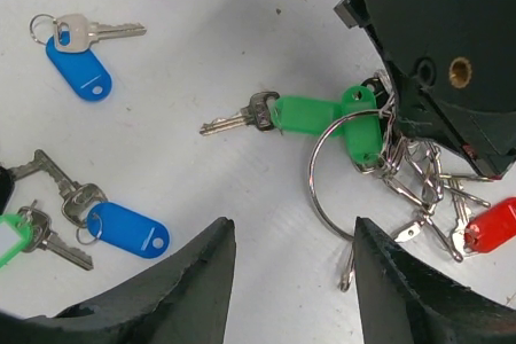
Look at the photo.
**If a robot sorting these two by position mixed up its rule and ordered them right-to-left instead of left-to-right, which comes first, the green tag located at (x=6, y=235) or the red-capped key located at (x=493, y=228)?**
the red-capped key

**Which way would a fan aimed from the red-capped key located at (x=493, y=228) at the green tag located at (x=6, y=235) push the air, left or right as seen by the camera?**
left

